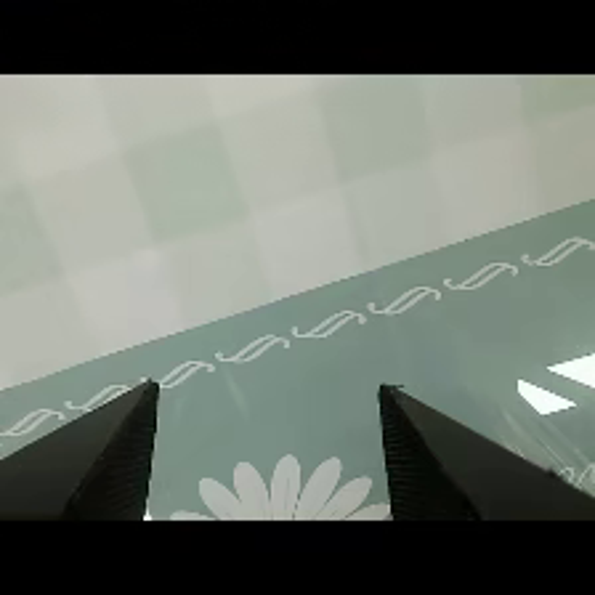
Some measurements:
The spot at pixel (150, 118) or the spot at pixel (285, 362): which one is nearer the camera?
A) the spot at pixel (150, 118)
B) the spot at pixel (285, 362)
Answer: A
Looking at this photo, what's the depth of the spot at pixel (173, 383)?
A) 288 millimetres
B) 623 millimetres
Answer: A
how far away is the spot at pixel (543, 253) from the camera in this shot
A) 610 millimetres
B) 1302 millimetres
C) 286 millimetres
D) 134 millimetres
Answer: C
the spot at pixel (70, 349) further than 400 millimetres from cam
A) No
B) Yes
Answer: A
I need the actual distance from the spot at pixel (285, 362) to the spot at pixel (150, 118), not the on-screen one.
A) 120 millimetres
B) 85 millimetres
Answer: A
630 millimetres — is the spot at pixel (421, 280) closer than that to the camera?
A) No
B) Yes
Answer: B
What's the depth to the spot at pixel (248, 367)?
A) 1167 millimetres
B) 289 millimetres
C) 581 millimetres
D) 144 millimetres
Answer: B
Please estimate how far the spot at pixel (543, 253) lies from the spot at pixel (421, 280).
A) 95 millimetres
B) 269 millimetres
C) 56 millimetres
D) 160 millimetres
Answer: C
